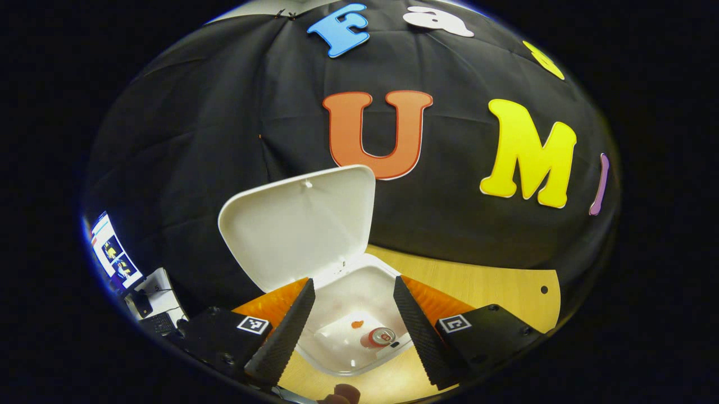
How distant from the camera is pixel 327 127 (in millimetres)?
479

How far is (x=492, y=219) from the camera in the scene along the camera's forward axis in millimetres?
418

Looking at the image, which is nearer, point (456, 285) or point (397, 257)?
point (456, 285)

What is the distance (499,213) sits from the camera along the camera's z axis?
0.402 meters

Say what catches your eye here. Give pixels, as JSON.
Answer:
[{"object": "white garbage bin", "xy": [359, 280]}, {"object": "monitor", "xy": [112, 255]}, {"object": "pop can", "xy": [381, 338]}]

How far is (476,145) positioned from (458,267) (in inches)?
18.22

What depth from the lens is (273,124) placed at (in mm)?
527

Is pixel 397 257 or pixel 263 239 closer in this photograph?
pixel 263 239

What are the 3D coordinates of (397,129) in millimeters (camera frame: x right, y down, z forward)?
(101, -218, 415)

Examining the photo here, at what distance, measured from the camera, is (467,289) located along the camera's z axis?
451 millimetres

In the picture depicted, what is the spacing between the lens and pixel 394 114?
40.1cm

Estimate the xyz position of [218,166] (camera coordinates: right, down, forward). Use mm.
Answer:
(-494, -155, 479)

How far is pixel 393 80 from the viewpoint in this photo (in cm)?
35.9

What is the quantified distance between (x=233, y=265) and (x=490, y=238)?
1.006 meters

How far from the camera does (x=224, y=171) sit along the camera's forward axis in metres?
0.503

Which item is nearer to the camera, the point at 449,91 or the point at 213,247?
the point at 449,91

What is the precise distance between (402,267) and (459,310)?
1.739 ft

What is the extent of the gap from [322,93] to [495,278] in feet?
2.996
